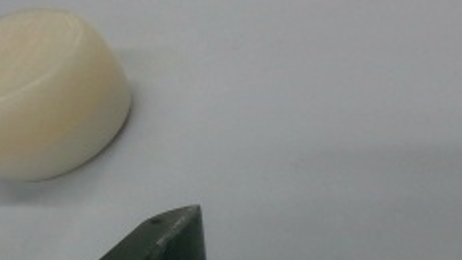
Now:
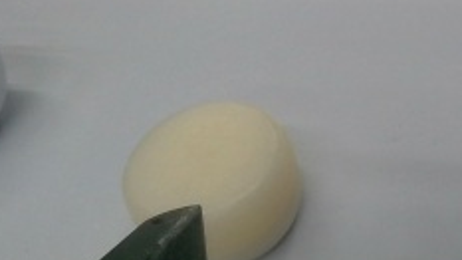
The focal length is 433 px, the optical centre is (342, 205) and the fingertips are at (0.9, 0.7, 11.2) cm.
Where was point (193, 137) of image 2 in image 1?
out of view
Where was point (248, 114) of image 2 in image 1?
[58, 16]
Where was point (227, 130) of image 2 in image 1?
[30, 31]
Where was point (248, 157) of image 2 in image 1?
[46, 53]
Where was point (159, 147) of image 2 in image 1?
out of view
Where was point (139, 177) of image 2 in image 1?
out of view
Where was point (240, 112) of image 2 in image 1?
[49, 14]
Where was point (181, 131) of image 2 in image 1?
out of view
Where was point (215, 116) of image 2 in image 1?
[20, 20]
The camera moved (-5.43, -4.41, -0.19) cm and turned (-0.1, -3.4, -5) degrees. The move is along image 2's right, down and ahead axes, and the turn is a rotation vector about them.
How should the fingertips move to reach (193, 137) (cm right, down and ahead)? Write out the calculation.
Match in image 1: out of view, so can't triangulate
Depth by eye ≈ 16.4 cm
Right of the camera = (x - centre x) * depth / focal length = (193 - 342) * 16.4 / 433 = -5.6 cm
Down from the camera = (y - centre y) * depth / focal length = (137 - 205) * 16.4 / 433 = -2.6 cm
Offset = (right, down, depth) - fingertips = (-5.6, -2.6, 16.4) - (0.9, 0.7, 11.2) = (-6.5, -3.3, 5.2) cm
Between the fingers? no
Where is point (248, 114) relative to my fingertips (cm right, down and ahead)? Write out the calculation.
Match in image 1: (58, 16)
Lens distortion: small
With the camera's turn undone = (58, 16) rotated by (0.1, 3.4, 5) degrees = (110, 0)
Parallax in x = 110 - 248 = -138 px
Pixels from centre = 110 - 342 = -232 px
Depth = (focal length * move right - pixels from centre * move ahead) / parallax = (433 * (-5.43) - (-232) * (-0.19)) / (-138) = (-2351.19 - 44.08) / (-138) = -2395.27 / (-138) = 17.4 cm
Right of the camera = (x - centre x) * depth / focal length = (248 - 342) * 17.4 / 433 = -3.8 cm
Down from the camera = (y - centre y) * depth / focal length = (114 - 205) * 17.4 / 433 = -3.7 cm
Offset = (right, down, depth) - fingertips = (-3.8, -3.7, 17.4) - (0.9, 0.7, 11.2) = (-4.7, -4.4, 6.2) cm
Between the fingers? no
